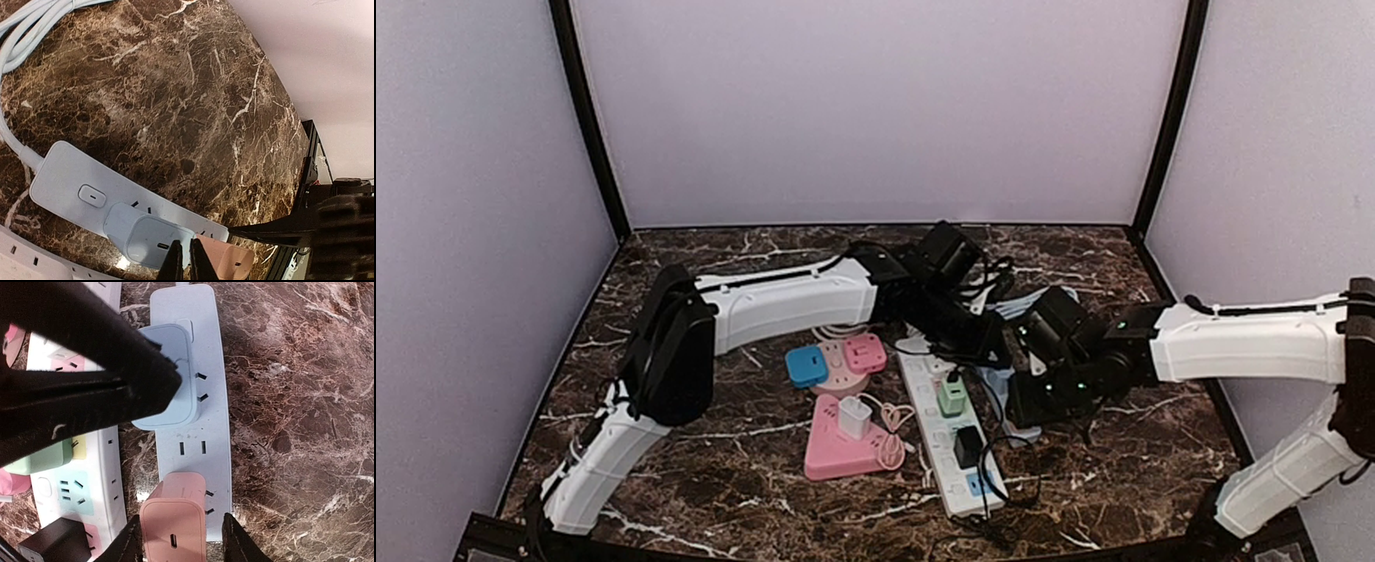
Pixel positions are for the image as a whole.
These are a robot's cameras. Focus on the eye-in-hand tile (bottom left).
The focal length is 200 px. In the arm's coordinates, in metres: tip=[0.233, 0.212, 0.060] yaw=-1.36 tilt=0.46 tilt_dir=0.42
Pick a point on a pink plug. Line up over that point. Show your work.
Pink plug: at (174, 515)
Where the gripper would land: (182, 524)
Error right in the image ≈ -0.001 m
Error up in the image ≈ 0.015 m
Image right, in the arm's axes = (cos(yaw), sin(yaw)) = (cos(-1.36), sin(-1.36)) = (0.209, -0.978)
Image up, in the arm's axes = (-sin(yaw), cos(yaw)) = (0.978, 0.209)
Move = error right × image right + error up × image up = -0.001 × (0.209, -0.978) + 0.015 × (0.978, 0.209) = (0.014, 0.004) m
New position = tip + move = (0.233, 0.212) + (0.014, 0.004) = (0.247, 0.216) m
Length of the move = √(0.014² + 0.004²) = 0.015 m
Already lined up (within 0.02 m)? 0.015 < 0.02, so yes
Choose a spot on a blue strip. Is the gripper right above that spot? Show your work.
Blue strip: at (201, 448)
Where the gripper would land: (182, 524)
Error right in the image ≈ 0.009 m
Error up in the image ≈ 0.037 m
Image right, in the arm's axes = (cos(yaw), sin(yaw)) = (cos(-1.36), sin(-1.36)) = (0.209, -0.978)
Image up, in the arm's axes = (-sin(yaw), cos(yaw)) = (0.978, 0.209)
Move = error right × image right + error up × image up = 0.009 × (0.209, -0.978) + 0.037 × (0.978, 0.209) = (0.038, -0.001) m
New position = tip + move = (0.233, 0.212) + (0.038, -0.001) = (0.271, 0.211) m
Length of the move = √(0.038² + (-0.001)²) = 0.038 m
Lined up (within 0.02 m)? 0.038 ≥ 0.02, so no
